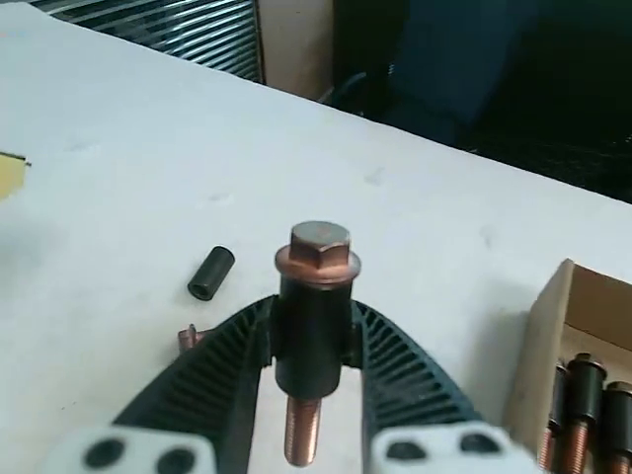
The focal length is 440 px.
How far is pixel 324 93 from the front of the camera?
5.939ft

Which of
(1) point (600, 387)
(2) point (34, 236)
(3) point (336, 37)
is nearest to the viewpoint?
(1) point (600, 387)

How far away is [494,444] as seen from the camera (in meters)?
0.077

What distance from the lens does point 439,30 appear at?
18.68 inches

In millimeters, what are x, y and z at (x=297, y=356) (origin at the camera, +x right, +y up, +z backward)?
(-8, -33, -122)

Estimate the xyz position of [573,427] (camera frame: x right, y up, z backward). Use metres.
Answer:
(0.131, -0.100, -0.236)

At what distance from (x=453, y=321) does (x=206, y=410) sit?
238mm

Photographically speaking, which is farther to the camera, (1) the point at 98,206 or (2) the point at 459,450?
(1) the point at 98,206

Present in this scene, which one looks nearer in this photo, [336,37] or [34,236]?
[34,236]

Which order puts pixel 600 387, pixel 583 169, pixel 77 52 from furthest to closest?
pixel 583 169
pixel 77 52
pixel 600 387

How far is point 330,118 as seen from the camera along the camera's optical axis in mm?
503

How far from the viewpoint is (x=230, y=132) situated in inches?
17.93

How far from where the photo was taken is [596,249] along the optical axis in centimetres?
37.1

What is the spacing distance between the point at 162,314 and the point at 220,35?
3.554 feet

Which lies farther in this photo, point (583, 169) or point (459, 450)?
point (583, 169)

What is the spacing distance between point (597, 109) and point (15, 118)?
26.84 inches

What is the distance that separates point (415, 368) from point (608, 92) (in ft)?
2.005

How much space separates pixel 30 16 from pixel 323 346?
77.9 centimetres

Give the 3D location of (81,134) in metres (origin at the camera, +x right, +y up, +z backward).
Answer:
(-0.231, 0.097, -0.424)

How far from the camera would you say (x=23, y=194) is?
35.1 centimetres

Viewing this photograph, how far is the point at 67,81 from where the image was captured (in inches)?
19.87

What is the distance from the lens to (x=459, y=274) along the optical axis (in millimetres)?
331

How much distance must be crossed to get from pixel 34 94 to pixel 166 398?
510 millimetres
